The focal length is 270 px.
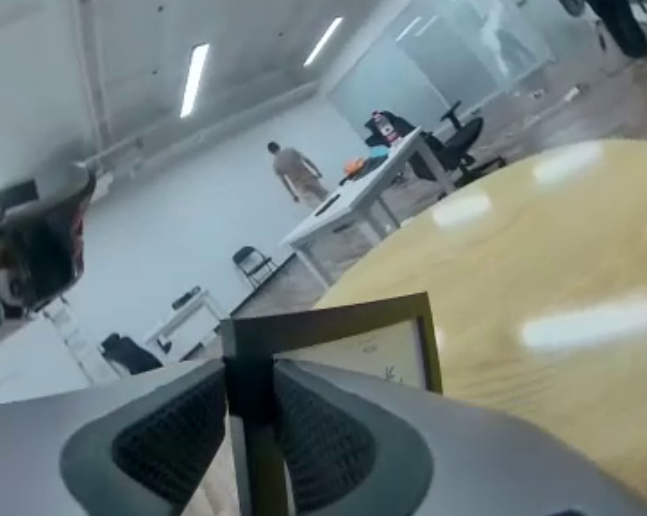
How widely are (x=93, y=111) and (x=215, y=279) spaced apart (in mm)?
3119

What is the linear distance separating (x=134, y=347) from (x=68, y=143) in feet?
9.975

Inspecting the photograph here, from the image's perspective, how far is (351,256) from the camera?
3081 mm

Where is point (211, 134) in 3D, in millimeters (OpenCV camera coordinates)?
(-2101, -2420, 4589)

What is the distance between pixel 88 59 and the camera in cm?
160.5

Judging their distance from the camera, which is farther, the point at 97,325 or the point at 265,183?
the point at 265,183

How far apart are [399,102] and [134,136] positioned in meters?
5.257

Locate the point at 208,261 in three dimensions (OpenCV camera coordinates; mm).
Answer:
(-1906, 86, 4223)

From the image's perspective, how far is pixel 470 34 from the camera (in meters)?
3.869

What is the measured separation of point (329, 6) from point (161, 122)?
4578 mm

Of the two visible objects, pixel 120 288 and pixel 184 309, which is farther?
pixel 120 288

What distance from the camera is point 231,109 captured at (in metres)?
4.394

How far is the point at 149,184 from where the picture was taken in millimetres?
3821

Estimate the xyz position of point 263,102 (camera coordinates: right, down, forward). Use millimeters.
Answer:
(-1081, -3119, 4780)

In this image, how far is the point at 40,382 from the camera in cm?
232.9

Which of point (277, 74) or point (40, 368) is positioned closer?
point (40, 368)

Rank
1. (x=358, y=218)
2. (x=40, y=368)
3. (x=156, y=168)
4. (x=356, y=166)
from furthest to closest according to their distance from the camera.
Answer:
(x=156, y=168) > (x=40, y=368) > (x=356, y=166) > (x=358, y=218)

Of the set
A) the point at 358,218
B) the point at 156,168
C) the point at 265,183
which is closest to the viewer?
the point at 358,218

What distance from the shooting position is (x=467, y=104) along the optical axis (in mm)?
4746

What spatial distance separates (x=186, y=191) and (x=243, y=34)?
3060 mm

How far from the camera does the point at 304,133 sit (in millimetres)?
5771

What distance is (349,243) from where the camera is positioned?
3.485 m

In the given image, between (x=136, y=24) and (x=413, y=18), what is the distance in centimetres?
488.6
